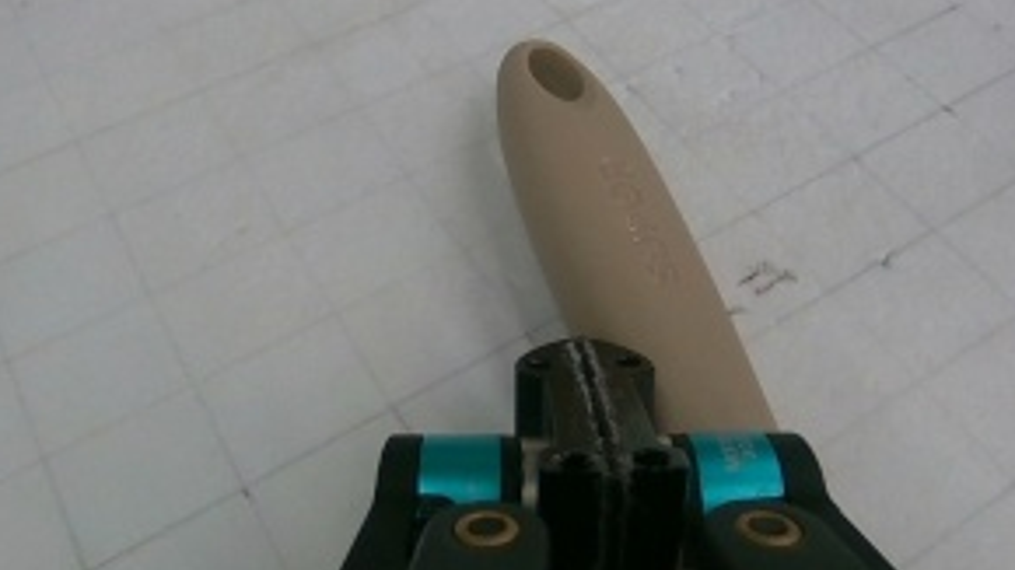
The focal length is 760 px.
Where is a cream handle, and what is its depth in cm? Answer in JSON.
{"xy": [631, 285], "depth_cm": 9.8}
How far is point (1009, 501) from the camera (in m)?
0.109
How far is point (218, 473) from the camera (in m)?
0.111
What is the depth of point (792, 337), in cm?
12.1
